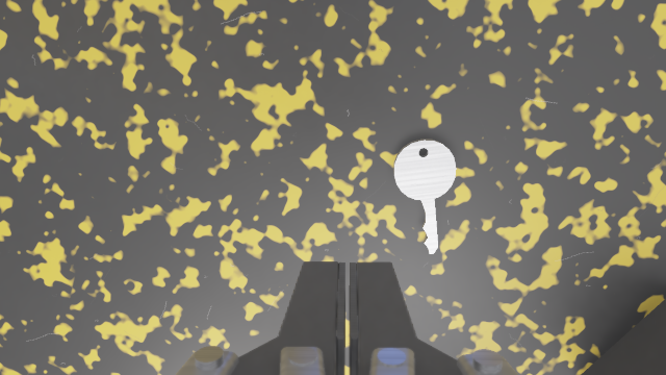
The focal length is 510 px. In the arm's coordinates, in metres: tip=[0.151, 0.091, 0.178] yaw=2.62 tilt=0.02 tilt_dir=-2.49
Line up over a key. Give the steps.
Key: at (426, 179)
Where the gripper would land: (345, 189)
Error right in the image ≈ 0.035 m
Error up in the image ≈ 0.005 m
Image right, in the arm's axes = (cos(yaw), sin(yaw)) = (cos(2.62), sin(2.62)) = (-0.867, 0.498)
Image up, in the arm's axes = (-sin(yaw), cos(yaw)) = (-0.498, -0.867)
Move = error right × image right + error up × image up = 0.035 × (-0.867, 0.498) + 0.005 × (-0.498, -0.867) = (-0.033, 0.013) m
Goal = tip + move = (0.151, 0.091) + (-0.033, 0.013) = (0.118, 0.104) m
Length of the move = √((-0.033)² + 0.013²) = 0.035 m
Lined up before moving (within 0.02 m)? 0.035 ≥ 0.02, so no
